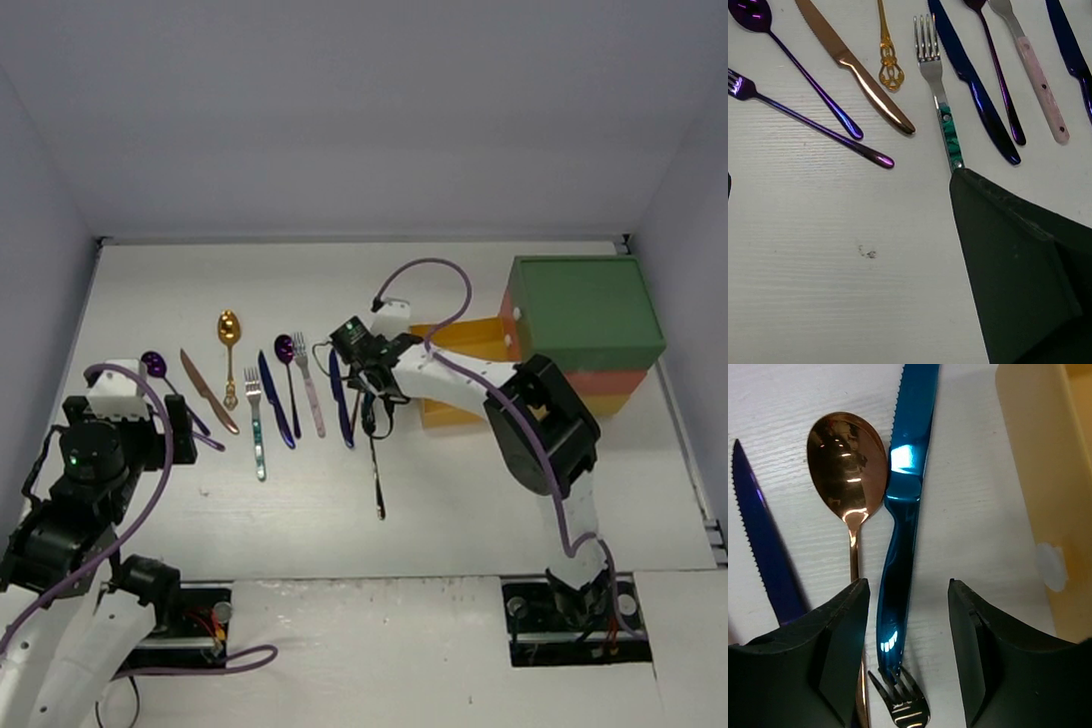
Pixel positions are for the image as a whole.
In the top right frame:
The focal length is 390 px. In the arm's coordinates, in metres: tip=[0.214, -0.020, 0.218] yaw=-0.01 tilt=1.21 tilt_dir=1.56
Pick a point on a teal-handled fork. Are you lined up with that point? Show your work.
Teal-handled fork: at (930, 50)
Spot straight below the gripper: (844, 226)
Offset right in the picture ≈ 0.086 m
Offset up in the picture ≈ 0.177 m
Picture right, in the arm's axes = (cos(yaw), sin(yaw)) = (cos(-0.01), sin(-0.01)) = (1.000, -0.010)
Picture up, in the arm's axes = (-sin(yaw), cos(yaw)) = (0.010, 1.000)
Move = offset right × picture right + offset up × picture up = 0.086 × (1.000, -0.010) + 0.177 × (0.010, 1.000) = (0.088, 0.176) m
New position = tip + move = (0.214, -0.020) + (0.088, 0.176) = (0.302, 0.156) m
Distance to move = √(0.088² + 0.176²) = 0.197 m
Lined up (within 0.02 m)? 0.197 ≥ 0.02, so no
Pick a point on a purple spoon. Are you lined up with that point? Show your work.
Purple spoon: at (751, 7)
Spot straight below the gripper: (844, 226)
Offset right in the picture ≈ -0.098 m
Offset up in the picture ≈ 0.215 m
Picture right, in the arm's axes = (cos(yaw), sin(yaw)) = (cos(-0.01), sin(-0.01)) = (1.000, -0.010)
Picture up, in the arm's axes = (-sin(yaw), cos(yaw)) = (0.010, 1.000)
Move = offset right × picture right + offset up × picture up = -0.098 × (1.000, -0.010) + 0.215 × (0.010, 1.000) = (-0.096, 0.216) m
New position = tip + move = (0.214, -0.020) + (-0.096, 0.216) = (0.118, 0.196) m
Distance to move = √((-0.096)² + 0.216²) = 0.236 m
Lined up (within 0.02 m)? 0.236 ≥ 0.02, so no
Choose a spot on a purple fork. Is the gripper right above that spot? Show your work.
Purple fork: at (738, 85)
Spot straight below the gripper: (844, 226)
Offset right in the picture ≈ -0.107 m
Offset up in the picture ≈ 0.134 m
Picture right, in the arm's axes = (cos(yaw), sin(yaw)) = (cos(-0.01), sin(-0.01)) = (1.000, -0.010)
Picture up, in the arm's axes = (-sin(yaw), cos(yaw)) = (0.010, 1.000)
Move = offset right × picture right + offset up × picture up = -0.107 × (1.000, -0.010) + 0.134 × (0.010, 1.000) = (-0.106, 0.135) m
New position = tip + move = (0.214, -0.020) + (-0.106, 0.135) = (0.108, 0.115) m
Distance to move = √((-0.106)² + 0.135²) = 0.172 m
Lined up (within 0.02 m)? 0.172 ≥ 0.02, so no
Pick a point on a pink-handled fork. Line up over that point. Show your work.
Pink-handled fork: at (1027, 54)
Spot straight below the gripper: (844, 226)
Offset right in the picture ≈ 0.186 m
Offset up in the picture ≈ 0.171 m
Picture right, in the arm's axes = (cos(yaw), sin(yaw)) = (cos(-0.01), sin(-0.01)) = (1.000, -0.010)
Picture up, in the arm's axes = (-sin(yaw), cos(yaw)) = (0.010, 1.000)
Move = offset right × picture right + offset up × picture up = 0.186 × (1.000, -0.010) + 0.171 × (0.010, 1.000) = (0.188, 0.169) m
New position = tip + move = (0.214, -0.020) + (0.188, 0.169) = (0.402, 0.149) m
Distance to move = √(0.188² + 0.169²) = 0.253 m
Lined up before moving (within 0.02 m)? 0.253 ≥ 0.02, so no
